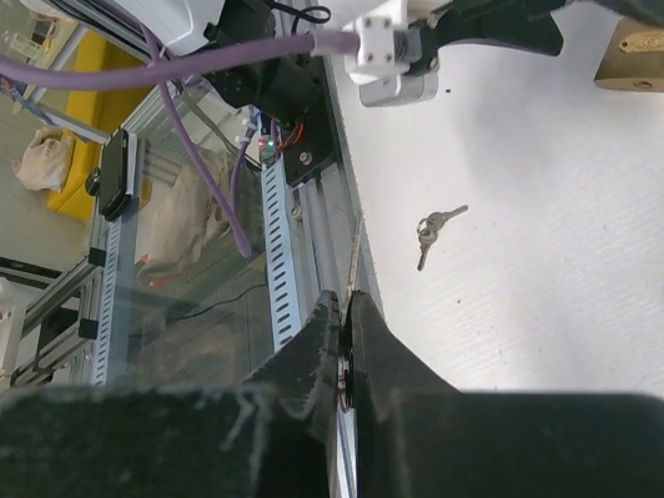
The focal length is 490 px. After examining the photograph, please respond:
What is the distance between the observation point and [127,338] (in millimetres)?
722

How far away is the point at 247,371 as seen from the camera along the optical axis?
19.39 inches

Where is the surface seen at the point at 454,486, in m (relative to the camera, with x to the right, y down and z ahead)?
(0.008, 0.015, 0.030)

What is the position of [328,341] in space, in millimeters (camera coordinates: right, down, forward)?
(-1, 19, 101)

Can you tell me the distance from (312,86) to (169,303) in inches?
15.25

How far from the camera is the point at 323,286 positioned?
0.438m

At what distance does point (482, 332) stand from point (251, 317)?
11.65 inches

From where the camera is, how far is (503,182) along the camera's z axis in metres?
0.341

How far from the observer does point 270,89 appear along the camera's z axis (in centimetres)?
48.4

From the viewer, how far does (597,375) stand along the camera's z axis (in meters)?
0.264

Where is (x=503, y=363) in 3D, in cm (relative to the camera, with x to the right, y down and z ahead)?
(10.8, 7.2, 30.2)

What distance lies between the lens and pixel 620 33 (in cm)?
29.8

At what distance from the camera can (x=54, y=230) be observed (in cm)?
260.4

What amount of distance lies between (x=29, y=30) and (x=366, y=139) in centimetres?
217.3

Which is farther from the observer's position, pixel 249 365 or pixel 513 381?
pixel 249 365

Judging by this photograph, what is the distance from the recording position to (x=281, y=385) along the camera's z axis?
7.8 cm

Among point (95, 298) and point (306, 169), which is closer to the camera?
point (306, 169)

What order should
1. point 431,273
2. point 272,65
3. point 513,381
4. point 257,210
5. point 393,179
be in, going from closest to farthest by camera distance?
point 513,381
point 431,273
point 393,179
point 272,65
point 257,210

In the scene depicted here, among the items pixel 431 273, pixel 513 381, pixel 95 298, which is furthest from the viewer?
pixel 95 298

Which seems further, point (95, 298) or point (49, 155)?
point (49, 155)

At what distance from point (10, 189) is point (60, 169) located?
288 millimetres

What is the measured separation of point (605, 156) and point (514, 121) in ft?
0.244

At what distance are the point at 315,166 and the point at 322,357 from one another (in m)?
0.405
